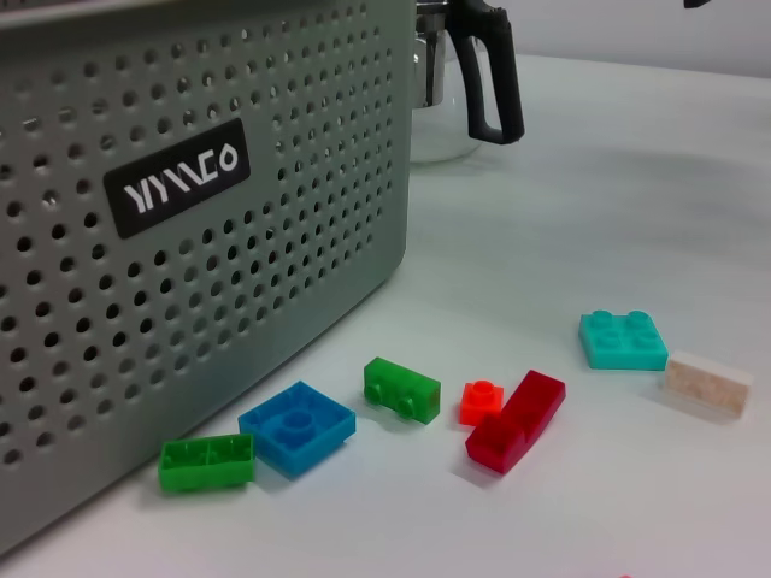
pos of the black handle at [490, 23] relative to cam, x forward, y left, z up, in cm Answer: (49.4, -7.6, 18.1)
